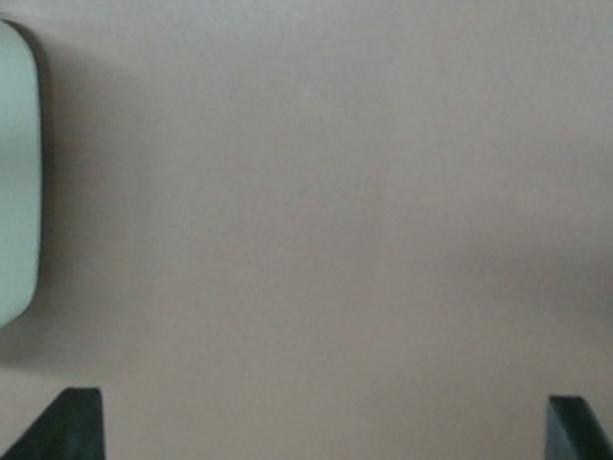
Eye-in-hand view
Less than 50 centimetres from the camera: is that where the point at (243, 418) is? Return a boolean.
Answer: False
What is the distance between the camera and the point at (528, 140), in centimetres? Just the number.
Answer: 55.6
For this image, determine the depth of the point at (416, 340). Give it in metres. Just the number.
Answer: 0.611
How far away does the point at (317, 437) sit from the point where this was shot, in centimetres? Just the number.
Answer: 64.8
